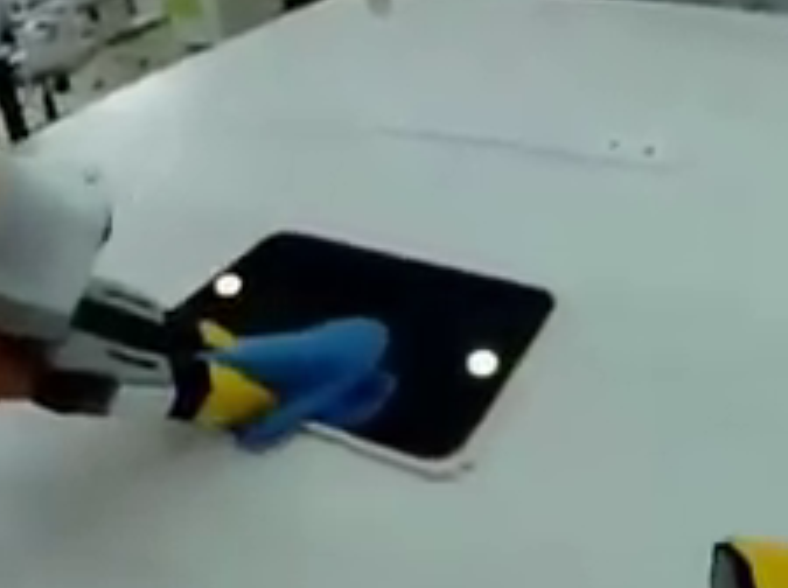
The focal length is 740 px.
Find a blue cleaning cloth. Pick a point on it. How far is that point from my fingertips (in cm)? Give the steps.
Where the fingertips would meet: at (348, 516), depth ≈ 12.8 cm
Blue cleaning cloth: at (327, 376), depth ≈ 38.6 cm
Forward = object depth - fingertip depth = 38.6 - 12.8 = 25.8 cm
Right of the fingertips ≈ 1.0 cm
Down from the fingertips ≈ 3.0 cm
Distance = sqrt(forward^2 + right^2 + down^2) = sqrt(25.8^2 + 1.0^2 + 3.0^2) = 26.0 cm
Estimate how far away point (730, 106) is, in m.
0.654
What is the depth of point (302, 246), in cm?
54.6
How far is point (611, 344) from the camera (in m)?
0.393
